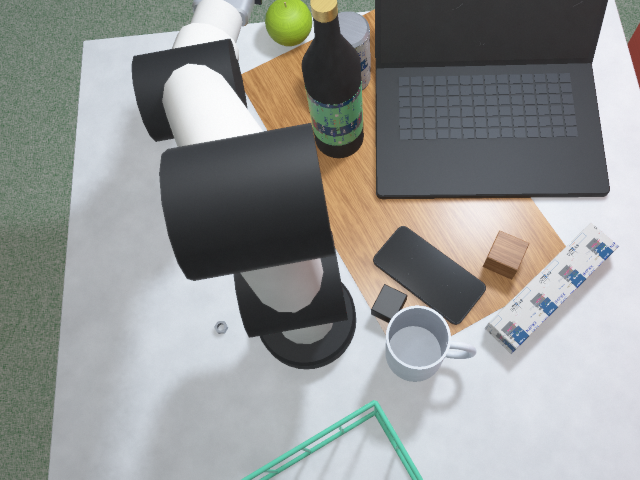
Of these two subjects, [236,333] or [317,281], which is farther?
[236,333]

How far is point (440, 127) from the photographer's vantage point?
0.97m

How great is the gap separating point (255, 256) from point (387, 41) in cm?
62.6

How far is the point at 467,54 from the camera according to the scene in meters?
0.99

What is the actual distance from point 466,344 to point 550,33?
50.2 cm

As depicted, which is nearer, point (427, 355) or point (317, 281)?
point (317, 281)

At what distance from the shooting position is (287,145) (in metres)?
0.46

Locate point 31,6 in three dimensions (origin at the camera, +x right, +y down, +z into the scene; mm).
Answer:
(-941, -762, 2118)

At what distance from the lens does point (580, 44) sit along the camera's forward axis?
0.97 m

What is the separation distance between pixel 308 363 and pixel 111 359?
28.3cm

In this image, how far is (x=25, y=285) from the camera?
5.820 feet

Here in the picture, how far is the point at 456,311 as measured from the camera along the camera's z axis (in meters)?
0.88

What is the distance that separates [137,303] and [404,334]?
384 millimetres

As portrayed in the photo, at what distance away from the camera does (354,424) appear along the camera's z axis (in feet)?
2.75

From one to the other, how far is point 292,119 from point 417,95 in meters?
0.20

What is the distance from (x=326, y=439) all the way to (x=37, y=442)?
1089 millimetres

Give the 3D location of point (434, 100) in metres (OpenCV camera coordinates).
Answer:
(0.177, -0.216, 0.991)

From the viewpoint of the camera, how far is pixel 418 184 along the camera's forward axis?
94.4cm

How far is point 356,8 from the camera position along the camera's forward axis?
2006mm

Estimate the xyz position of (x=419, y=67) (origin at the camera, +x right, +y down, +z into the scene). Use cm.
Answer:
(15.7, -27.3, 101.4)
